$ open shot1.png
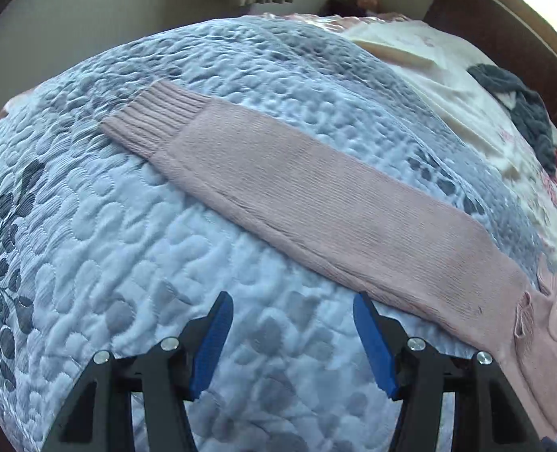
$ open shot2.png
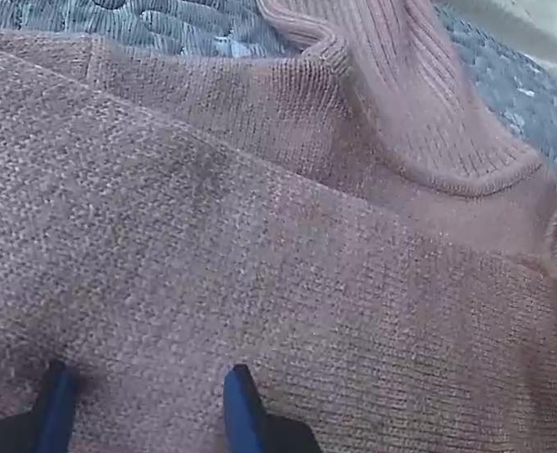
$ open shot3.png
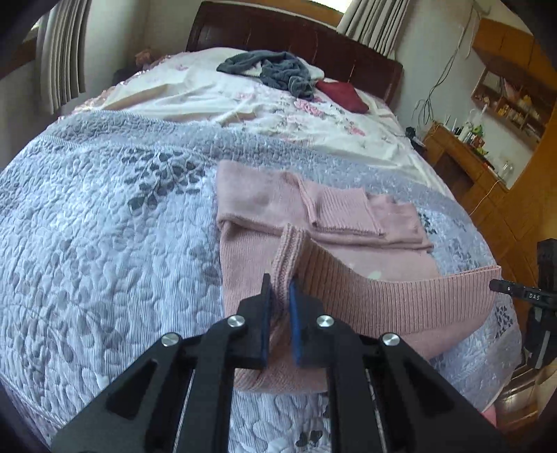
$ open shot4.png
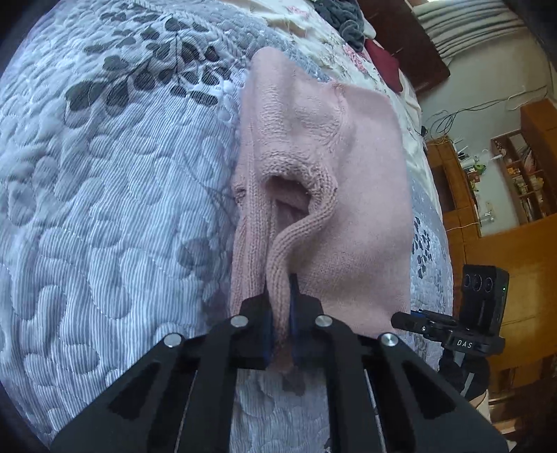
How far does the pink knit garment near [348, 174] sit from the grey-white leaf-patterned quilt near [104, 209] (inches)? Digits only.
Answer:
7.0
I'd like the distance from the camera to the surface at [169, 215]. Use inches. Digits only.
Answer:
4.3
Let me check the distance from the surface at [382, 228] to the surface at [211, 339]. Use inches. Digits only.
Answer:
6.5
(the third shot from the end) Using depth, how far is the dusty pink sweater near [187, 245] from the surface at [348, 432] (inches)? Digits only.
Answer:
2.9
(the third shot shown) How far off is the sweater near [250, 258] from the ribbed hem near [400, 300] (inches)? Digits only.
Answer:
7.7
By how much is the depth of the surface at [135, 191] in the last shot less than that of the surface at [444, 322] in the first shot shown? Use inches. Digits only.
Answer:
2.6
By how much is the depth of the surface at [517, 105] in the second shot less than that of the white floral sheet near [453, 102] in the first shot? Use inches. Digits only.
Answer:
3.2
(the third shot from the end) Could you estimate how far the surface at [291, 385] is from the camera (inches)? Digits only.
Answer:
5.5
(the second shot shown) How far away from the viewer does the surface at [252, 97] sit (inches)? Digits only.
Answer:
7.6
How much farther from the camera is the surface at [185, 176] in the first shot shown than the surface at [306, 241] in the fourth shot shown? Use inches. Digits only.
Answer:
2.3
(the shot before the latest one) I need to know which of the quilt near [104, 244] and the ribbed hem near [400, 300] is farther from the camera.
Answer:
quilt
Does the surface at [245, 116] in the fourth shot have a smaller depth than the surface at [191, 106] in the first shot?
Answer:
Yes
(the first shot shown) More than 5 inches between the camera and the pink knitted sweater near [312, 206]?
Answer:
Yes
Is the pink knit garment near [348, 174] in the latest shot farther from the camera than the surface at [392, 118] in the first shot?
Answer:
No
